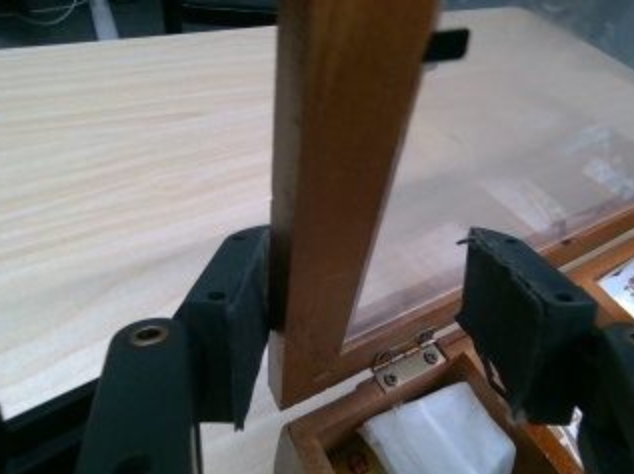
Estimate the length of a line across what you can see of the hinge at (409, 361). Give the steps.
Real size ≈ 1.1 cm
Opposite edges: (401, 345), (417, 377)
Size in the image = √((417 − 401)² + (377 − 345)²) = 36 px
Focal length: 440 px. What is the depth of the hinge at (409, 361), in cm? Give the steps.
Distance from the camera = focal length × real size ÷ size in the image = 440 × 1.1 ÷ 36 = 13.4 cm
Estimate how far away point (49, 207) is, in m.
0.22
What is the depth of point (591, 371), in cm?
6.5
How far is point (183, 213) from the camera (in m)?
0.23
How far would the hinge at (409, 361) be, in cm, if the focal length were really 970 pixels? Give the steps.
Distance from the camera = focal length × real size ÷ size in the image = 970 × 1.1 ÷ 36 = 29.6 cm
